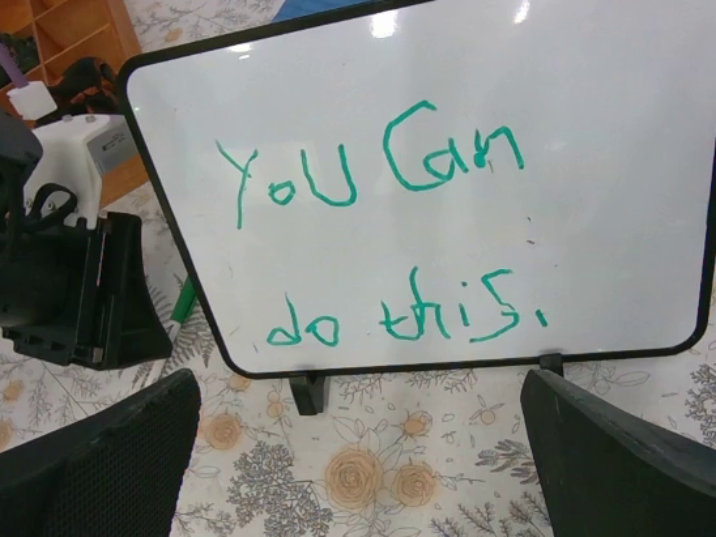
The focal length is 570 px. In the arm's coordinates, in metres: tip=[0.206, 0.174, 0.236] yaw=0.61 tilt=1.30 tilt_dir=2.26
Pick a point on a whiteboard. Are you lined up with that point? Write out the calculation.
Whiteboard: at (435, 163)
Where the gripper would land if lowered vertically: (473, 487)
Gap right in the picture ≈ 0.010 m (measured parallel to the ground, though from here the point appears left of the landing spot)
Gap up in the picture ≈ 0.144 m
Picture right, in the arm's axes = (cos(yaw), sin(yaw)) = (cos(0.61), sin(0.61)) = (0.820, 0.573)
Picture up, in the arm's axes = (-sin(yaw), cos(yaw)) = (-0.573, 0.820)
Move = gap right × picture right + gap up × picture up = 0.010 × (0.820, 0.573) + 0.144 × (-0.573, 0.820) = (-0.074, 0.124) m
Goal = tip + move = (0.206, 0.174) + (-0.074, 0.124) = (0.132, 0.298) m
Length of the move = √((-0.074)² + 0.124²) = 0.144 m
Lined up (within 0.02 m)? 0.144 ≥ 0.02, so no
